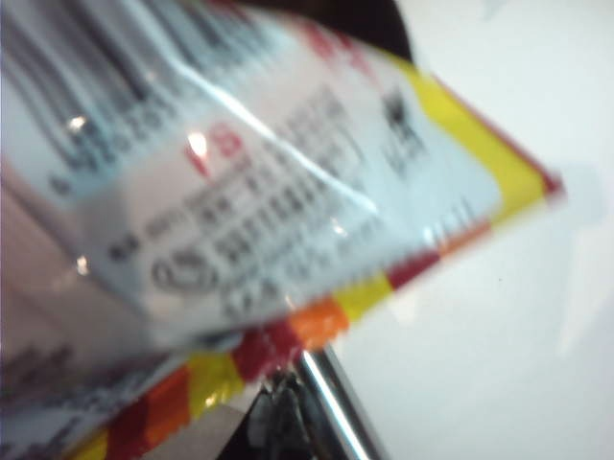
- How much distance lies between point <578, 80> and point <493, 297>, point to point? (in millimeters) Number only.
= 85
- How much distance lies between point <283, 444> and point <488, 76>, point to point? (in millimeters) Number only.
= 137
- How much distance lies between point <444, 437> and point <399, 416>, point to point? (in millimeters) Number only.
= 23
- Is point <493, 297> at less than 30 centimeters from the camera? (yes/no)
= Yes
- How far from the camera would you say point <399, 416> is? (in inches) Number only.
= 7.1
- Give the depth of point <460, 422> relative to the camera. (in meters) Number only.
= 0.184
